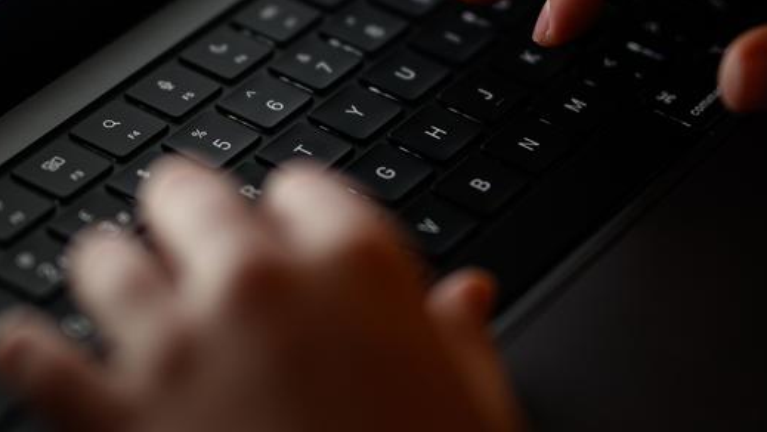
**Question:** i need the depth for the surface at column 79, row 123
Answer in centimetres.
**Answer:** Around 57.4 centimetres.

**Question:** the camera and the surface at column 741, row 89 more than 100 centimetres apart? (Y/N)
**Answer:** N

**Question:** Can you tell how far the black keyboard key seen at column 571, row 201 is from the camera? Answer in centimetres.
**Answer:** Maybe 55.3 centimetres.

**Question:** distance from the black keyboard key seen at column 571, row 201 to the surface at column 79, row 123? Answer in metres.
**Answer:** I'd say 0.145 metres.

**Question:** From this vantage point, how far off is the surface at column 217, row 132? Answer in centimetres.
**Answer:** Estimated at 56.9 centimetres.

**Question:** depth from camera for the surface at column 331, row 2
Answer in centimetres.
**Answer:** I'd estimate 62.4 centimetres.

